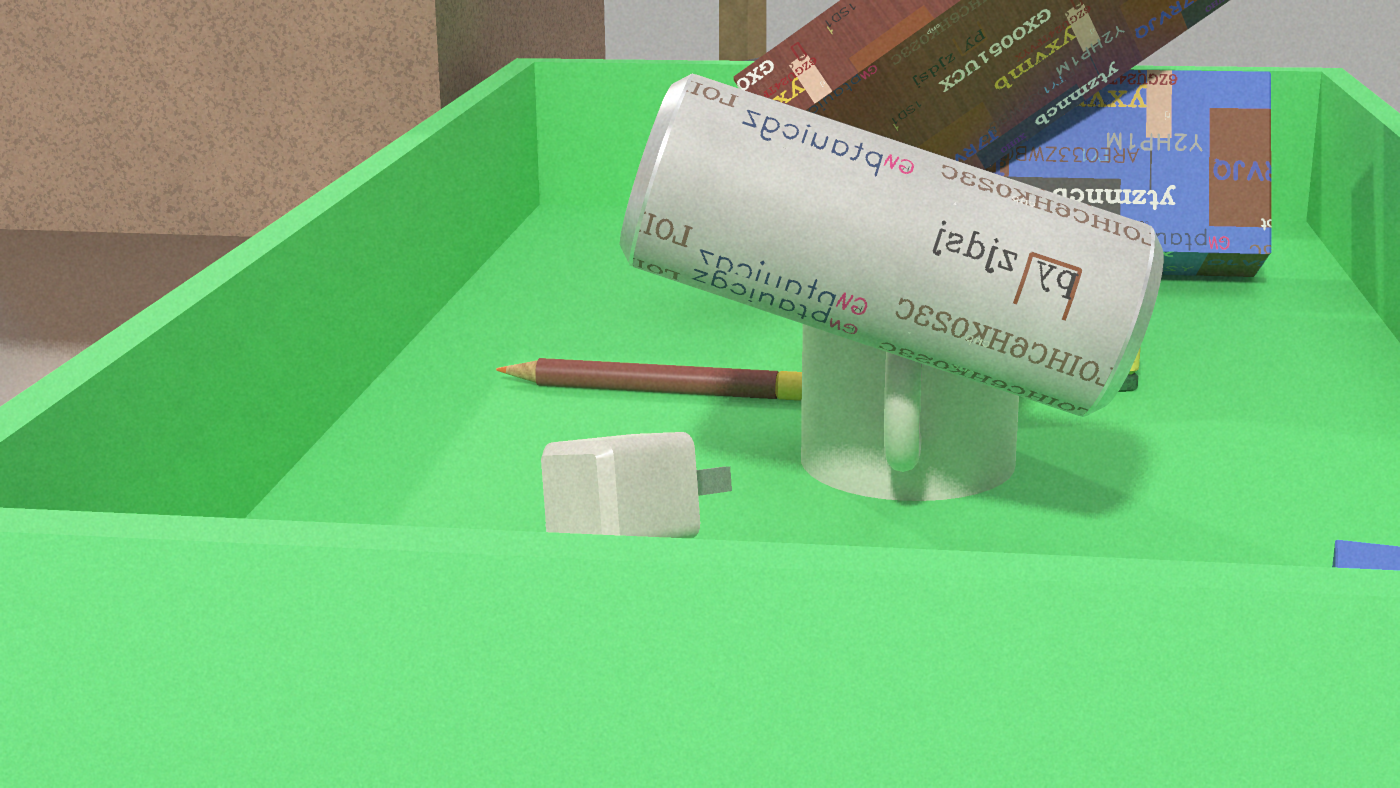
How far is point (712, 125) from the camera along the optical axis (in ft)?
1.509

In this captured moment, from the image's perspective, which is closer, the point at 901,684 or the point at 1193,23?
the point at 901,684

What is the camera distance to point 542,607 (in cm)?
34.2

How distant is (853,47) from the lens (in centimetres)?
70.1

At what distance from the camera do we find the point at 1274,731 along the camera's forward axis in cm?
33.1

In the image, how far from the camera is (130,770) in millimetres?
366

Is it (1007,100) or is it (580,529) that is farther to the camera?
(1007,100)

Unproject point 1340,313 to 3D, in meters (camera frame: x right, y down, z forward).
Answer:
(0.257, -0.032, 0.735)

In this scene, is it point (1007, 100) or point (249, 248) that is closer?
point (249, 248)

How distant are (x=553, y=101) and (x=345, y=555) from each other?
59.5 centimetres

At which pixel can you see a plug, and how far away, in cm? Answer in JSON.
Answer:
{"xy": [627, 485], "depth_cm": 42.9}

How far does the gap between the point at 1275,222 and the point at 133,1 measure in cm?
55.1

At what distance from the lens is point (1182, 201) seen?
761mm

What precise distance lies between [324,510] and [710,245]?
0.161 meters

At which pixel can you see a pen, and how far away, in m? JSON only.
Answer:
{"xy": [660, 378], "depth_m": 0.643}

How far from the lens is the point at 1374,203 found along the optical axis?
74.6 cm

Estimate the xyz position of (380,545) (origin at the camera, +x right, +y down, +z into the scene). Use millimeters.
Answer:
(-60, 28, 344)

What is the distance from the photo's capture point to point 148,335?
0.473m
